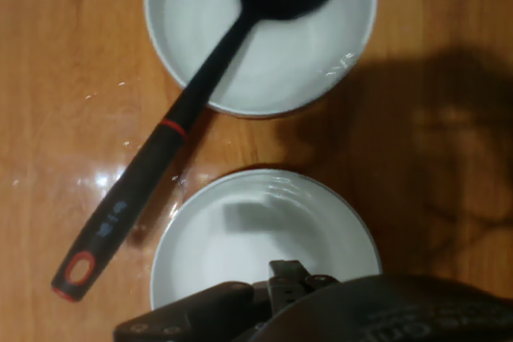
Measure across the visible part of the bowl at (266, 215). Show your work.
Real span ~ 15.8 cm
Edge pixels: (159, 246), (358, 216)
Span in pixels = sqrt((358 - 159)**2 + (246 - 216)**2) = 201 px
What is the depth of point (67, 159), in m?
0.411
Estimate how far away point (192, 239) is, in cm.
39.3
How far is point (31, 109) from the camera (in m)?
0.410
